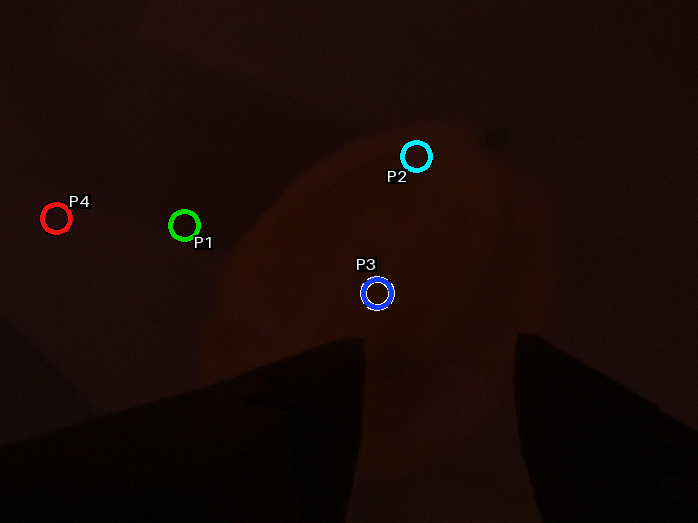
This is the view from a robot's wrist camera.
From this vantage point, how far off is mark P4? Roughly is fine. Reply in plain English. Approximately 167 mm.
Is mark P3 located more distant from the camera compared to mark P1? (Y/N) N.
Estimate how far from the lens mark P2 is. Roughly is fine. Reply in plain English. Roughly 129 mm.
